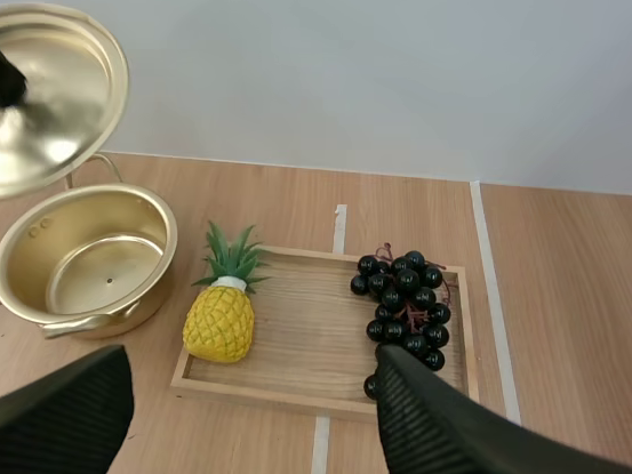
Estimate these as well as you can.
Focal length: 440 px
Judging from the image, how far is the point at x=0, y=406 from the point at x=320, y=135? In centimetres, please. 48.8 centimetres
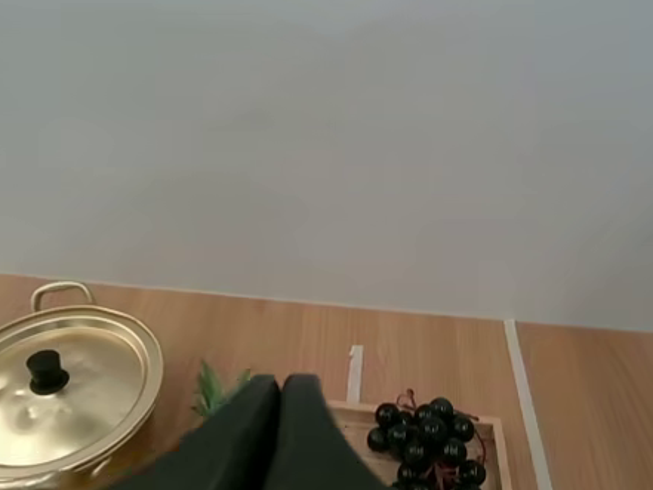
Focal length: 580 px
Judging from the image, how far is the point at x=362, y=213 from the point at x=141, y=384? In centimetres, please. 25.4 centimetres
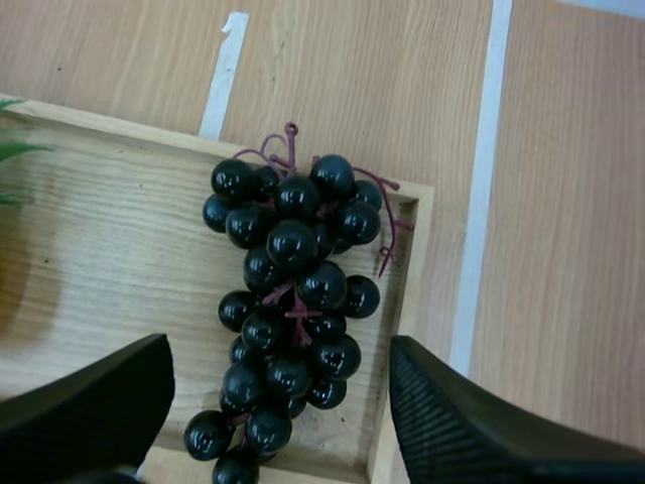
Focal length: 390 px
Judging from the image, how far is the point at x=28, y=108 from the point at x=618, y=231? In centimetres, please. 33.9 centimetres
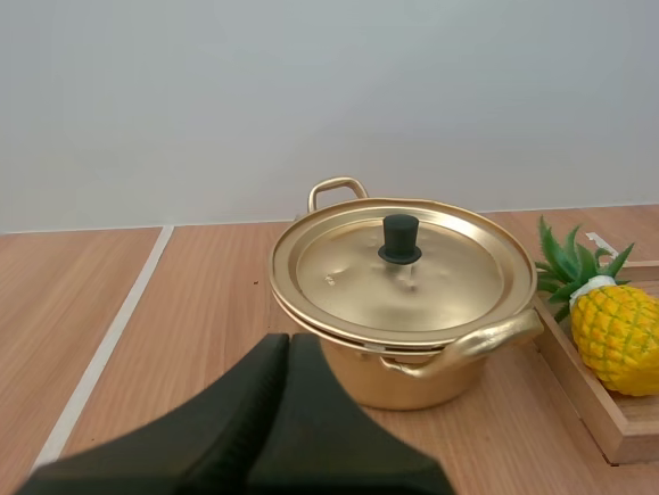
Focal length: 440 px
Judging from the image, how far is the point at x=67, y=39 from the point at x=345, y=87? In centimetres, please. 25.2 centimetres
